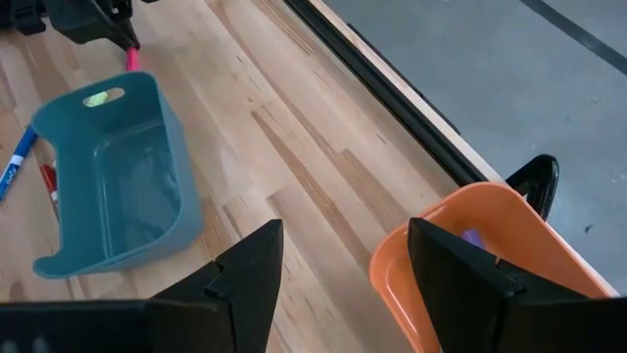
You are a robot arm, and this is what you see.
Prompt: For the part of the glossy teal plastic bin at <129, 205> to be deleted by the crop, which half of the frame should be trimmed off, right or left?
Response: Left

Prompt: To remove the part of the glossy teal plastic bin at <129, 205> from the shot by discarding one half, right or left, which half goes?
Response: Left

